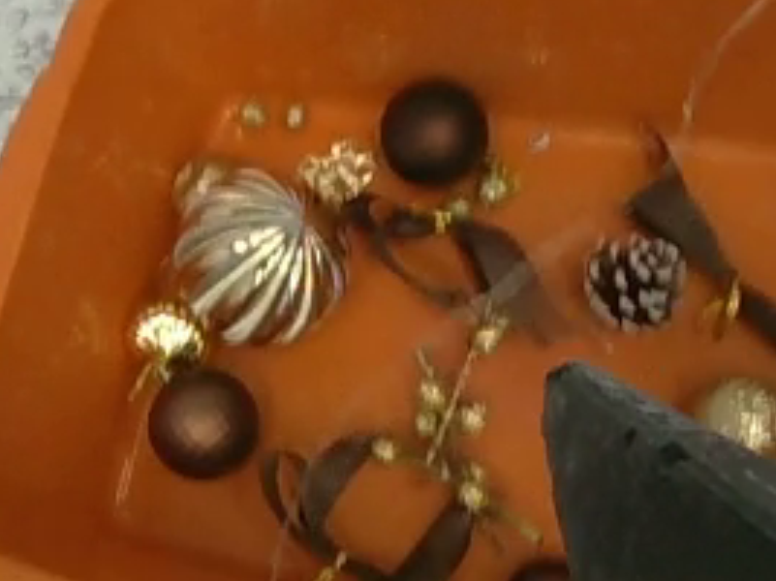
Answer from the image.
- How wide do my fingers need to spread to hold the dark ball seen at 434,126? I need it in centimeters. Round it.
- Just about 5 cm.
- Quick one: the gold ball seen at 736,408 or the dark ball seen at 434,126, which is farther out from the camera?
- The dark ball is more distant.
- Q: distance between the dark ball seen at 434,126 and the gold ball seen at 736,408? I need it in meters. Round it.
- Roughly 0.16 m.
